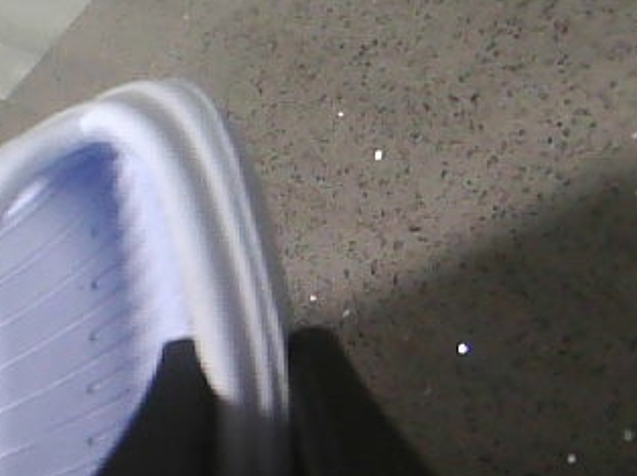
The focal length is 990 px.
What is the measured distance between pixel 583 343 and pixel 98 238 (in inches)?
6.62

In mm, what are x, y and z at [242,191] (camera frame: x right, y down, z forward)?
(-9, -5, 113)

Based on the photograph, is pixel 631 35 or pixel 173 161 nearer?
pixel 173 161

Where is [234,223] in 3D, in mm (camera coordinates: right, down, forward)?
(-9, -2, 110)

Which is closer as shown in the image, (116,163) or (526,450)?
(116,163)

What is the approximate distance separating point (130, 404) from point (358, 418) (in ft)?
0.28

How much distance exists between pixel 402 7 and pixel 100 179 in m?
0.27

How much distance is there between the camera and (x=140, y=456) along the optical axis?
88mm

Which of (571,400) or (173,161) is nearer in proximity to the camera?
(173,161)

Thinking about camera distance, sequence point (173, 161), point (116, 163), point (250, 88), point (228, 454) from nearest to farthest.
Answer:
point (228, 454) < point (173, 161) < point (116, 163) < point (250, 88)

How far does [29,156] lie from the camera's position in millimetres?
149

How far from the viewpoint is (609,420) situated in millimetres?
276

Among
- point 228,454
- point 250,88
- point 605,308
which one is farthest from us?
point 250,88

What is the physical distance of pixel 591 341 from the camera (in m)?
0.29

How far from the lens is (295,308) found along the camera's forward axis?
40.8 cm

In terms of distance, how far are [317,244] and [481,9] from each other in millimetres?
115

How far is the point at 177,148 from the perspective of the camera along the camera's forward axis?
116 millimetres

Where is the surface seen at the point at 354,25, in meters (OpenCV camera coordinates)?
(0.016, -0.094, 0.434)

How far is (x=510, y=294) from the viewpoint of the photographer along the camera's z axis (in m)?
0.32

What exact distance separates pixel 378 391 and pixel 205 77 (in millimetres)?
253

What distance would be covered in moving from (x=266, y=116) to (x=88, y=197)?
0.32m

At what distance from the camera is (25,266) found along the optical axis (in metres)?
0.17

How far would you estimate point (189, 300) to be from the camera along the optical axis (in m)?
0.11
